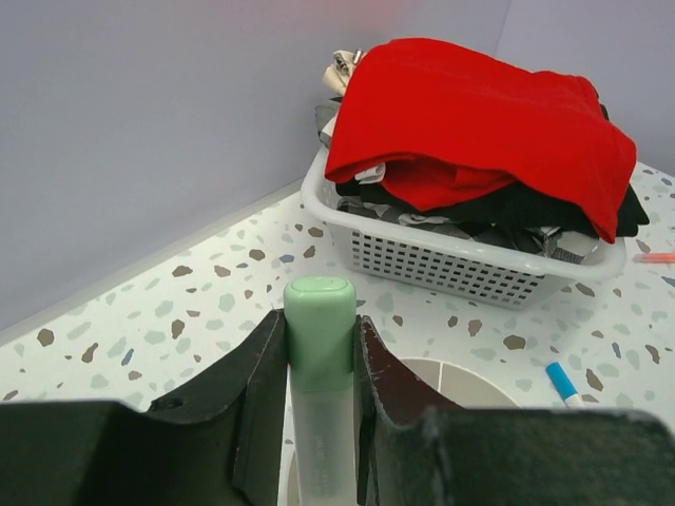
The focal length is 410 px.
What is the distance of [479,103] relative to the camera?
0.35 metres

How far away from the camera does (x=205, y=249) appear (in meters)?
0.44

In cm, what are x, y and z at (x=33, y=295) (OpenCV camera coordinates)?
(-29.0, 3.7, 37.9)

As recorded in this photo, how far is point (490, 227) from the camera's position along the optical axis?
337mm

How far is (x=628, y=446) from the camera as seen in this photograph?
3.2 cm

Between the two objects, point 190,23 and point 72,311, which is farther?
point 72,311

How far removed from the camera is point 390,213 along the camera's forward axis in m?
0.36

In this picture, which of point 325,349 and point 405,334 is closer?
point 325,349

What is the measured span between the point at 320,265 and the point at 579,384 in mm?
263

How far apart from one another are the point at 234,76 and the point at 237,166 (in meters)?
0.10

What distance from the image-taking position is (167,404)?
7.3 centimetres

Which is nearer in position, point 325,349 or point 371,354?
point 371,354

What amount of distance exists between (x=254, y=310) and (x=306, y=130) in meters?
0.24

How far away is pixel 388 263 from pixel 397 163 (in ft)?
0.34

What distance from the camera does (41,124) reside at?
1.012 feet

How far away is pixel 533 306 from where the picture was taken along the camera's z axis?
40.8 cm

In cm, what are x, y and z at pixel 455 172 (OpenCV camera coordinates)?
(8.2, -6.2, 30.3)
